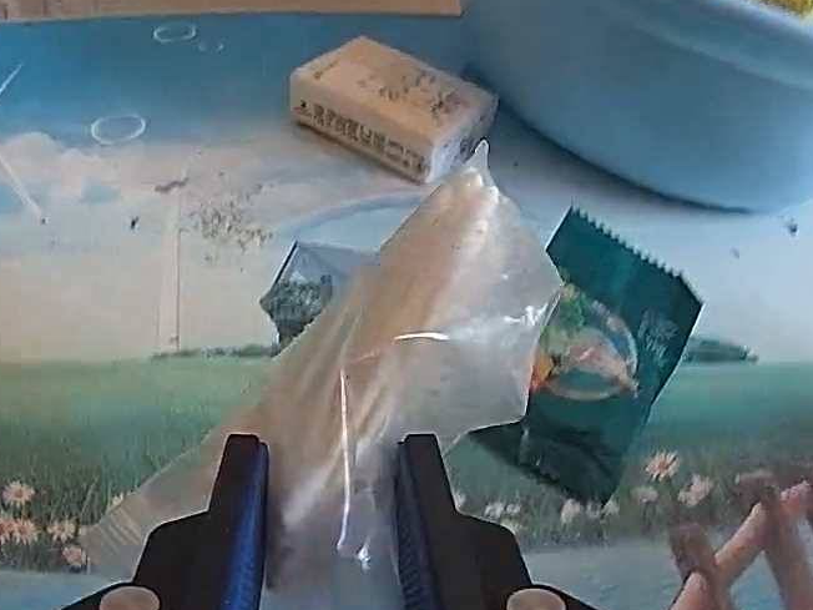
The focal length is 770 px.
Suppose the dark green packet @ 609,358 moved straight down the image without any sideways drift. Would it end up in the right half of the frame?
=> yes
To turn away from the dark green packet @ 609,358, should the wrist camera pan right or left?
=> left
